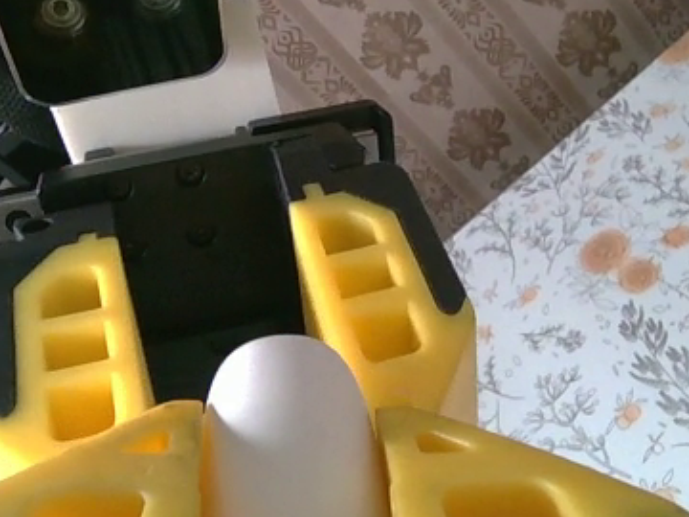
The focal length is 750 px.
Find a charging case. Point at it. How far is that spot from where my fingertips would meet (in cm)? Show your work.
Where the fingertips would meet: at (294, 441), depth ≈ 9.3 cm
Charging case: at (284, 464), depth ≈ 7.6 cm
Forward = object depth − fingertip depth = 7.6 − 9.3 = -1.7 cm
Right of the fingertips ≈ -0.1 cm
Down from the fingertips ≈ -0.4 cm
Distance = √(forward² + right² + down²) = √((-1.7)² + (-0.1)² + (-0.4)²) = 1.7 cm
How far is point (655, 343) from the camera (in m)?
0.481
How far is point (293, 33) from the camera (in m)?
0.698
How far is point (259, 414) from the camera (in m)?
0.081
